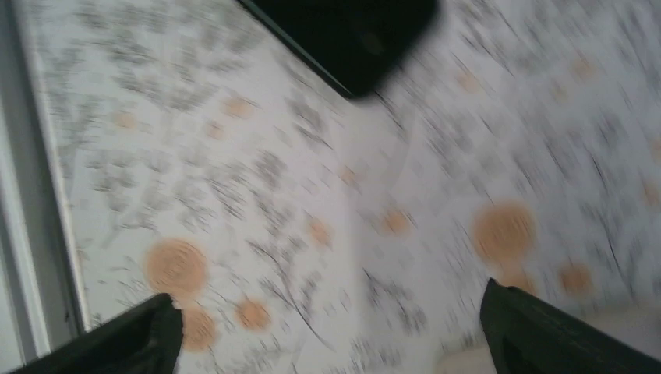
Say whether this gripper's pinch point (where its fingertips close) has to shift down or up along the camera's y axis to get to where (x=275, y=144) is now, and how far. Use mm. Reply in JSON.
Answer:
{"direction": "up", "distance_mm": 61}

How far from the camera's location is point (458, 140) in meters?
0.198

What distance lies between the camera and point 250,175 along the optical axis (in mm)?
200

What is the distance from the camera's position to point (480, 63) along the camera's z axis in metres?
0.193

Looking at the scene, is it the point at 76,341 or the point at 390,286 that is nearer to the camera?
the point at 76,341

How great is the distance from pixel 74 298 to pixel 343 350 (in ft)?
0.566

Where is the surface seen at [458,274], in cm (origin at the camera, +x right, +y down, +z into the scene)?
(7.9, 5.2, 20.7)

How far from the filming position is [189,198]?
20.1 centimetres

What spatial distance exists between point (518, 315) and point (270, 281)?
15.3 cm

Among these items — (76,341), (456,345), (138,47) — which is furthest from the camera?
(456,345)

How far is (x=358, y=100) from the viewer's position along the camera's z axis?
19.4 cm

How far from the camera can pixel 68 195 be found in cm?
20.0

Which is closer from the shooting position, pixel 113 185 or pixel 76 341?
pixel 76 341

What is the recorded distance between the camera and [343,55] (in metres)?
0.185

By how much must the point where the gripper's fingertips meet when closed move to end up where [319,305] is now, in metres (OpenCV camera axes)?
(-0.010, 0.038, 0.113)

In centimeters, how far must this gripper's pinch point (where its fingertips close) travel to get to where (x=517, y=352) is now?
4.7

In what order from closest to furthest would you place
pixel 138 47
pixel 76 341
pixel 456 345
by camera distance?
pixel 76 341 → pixel 138 47 → pixel 456 345

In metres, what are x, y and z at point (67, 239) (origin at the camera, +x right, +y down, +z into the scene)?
(-0.163, 0.031, 0.204)

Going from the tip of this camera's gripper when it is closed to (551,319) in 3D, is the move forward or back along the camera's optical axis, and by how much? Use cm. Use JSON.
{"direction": "back", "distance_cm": 2.3}

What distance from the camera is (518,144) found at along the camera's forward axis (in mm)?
198

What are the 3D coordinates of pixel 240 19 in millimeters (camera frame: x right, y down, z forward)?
(-52, -97, 189)

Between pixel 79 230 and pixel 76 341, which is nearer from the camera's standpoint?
pixel 76 341

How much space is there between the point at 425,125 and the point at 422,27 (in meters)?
0.053

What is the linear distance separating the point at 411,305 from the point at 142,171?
18.4cm

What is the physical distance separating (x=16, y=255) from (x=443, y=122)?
0.271m

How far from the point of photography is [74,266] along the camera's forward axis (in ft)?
0.674

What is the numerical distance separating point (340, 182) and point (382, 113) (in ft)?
0.156
